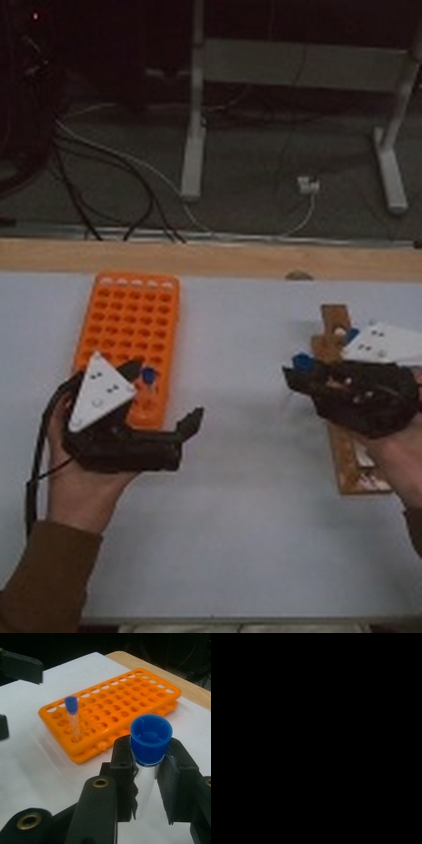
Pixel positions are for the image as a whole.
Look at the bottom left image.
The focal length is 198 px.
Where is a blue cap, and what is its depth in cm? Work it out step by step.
Location: (151, 738)
Edges: (151, 714), (151, 766)
Size in pixels = 766 - 714 = 52 px
Actual size ≈ 2.0 cm
Distance = focal length × actual size / size in pixels = 198 × 2.0 / 52 = 7.6 cm
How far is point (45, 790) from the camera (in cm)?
28.8
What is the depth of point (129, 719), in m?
0.323
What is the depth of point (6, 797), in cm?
28.2
